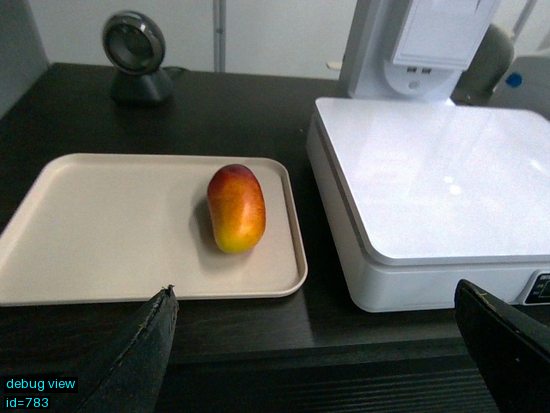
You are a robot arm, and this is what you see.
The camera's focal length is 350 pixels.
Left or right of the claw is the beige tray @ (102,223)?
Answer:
Left
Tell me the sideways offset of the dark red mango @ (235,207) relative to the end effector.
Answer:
Left 5.4 cm
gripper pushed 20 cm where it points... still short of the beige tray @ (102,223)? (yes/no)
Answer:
Yes
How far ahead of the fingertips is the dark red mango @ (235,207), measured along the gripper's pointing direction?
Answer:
Approx. 22.8 cm
